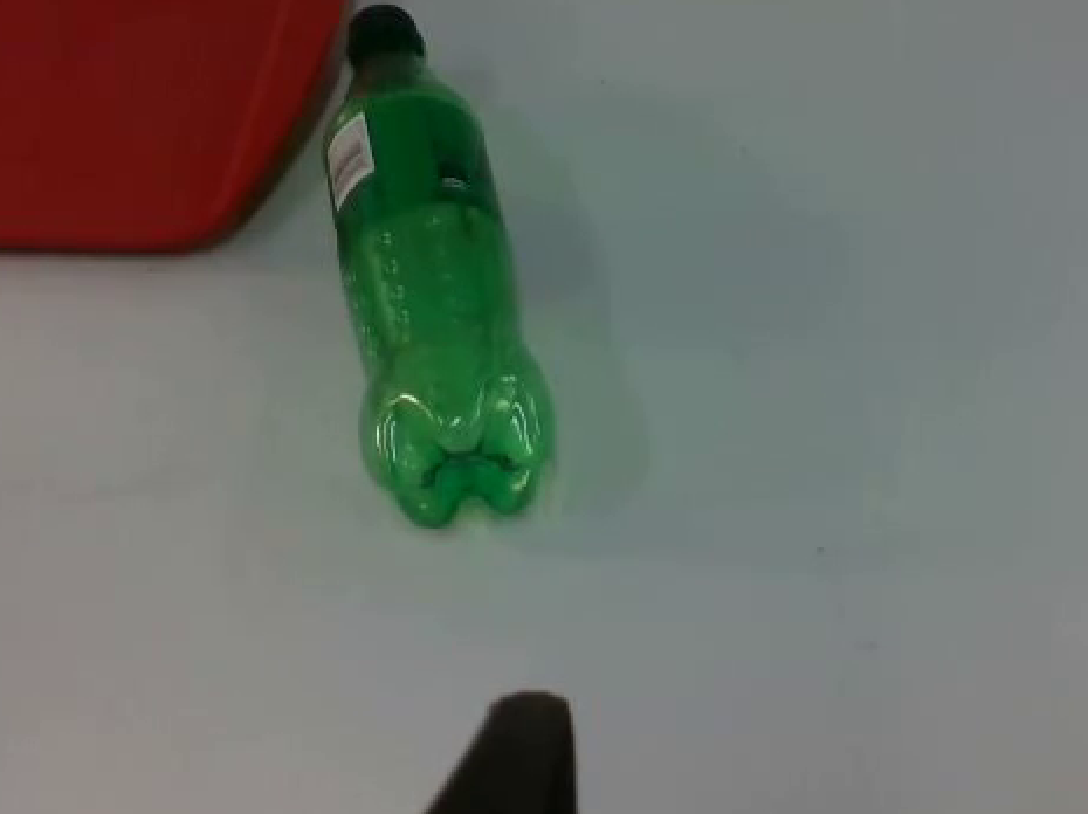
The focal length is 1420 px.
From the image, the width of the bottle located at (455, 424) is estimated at 6 cm.
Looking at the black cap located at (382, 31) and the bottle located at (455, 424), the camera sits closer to the bottle.
